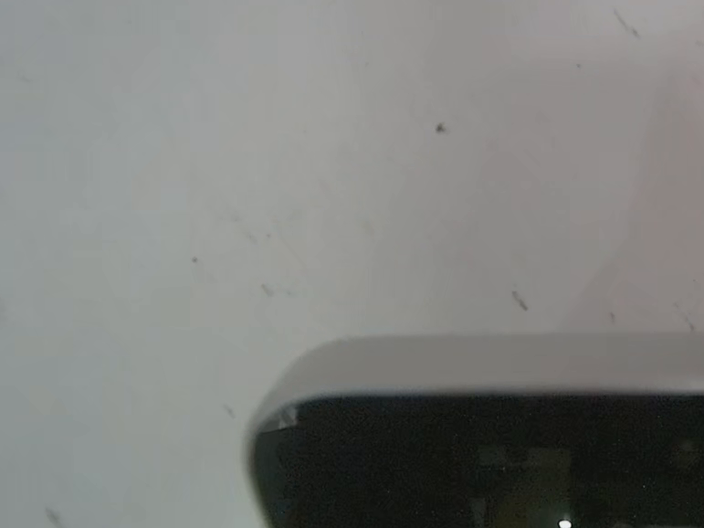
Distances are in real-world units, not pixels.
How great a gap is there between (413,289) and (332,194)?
2.3 cm

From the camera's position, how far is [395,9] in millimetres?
121

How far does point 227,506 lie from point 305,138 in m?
0.072

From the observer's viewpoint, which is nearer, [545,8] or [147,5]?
[545,8]

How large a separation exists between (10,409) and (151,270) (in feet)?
0.138

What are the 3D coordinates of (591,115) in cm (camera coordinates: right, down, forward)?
(4.3, -2.6, 10.5)

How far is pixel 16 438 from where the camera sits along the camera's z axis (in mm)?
163

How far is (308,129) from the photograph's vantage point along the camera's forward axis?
0.130 meters

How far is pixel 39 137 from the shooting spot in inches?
6.13

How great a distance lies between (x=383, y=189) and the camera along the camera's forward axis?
0.408 ft

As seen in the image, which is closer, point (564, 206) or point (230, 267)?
point (564, 206)

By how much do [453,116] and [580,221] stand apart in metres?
0.031

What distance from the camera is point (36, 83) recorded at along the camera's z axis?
155 mm

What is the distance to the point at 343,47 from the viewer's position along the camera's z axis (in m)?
0.126

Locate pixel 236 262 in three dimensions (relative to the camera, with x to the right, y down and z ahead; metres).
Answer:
(-0.020, 0.000, 0.139)

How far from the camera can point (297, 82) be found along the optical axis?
131mm

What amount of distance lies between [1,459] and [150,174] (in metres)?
0.065

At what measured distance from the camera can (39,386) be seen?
0.524 feet

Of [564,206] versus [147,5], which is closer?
[564,206]

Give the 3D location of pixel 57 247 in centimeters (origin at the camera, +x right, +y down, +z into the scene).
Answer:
(-5.4, -0.3, 15.6)

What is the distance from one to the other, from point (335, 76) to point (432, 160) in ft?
0.080
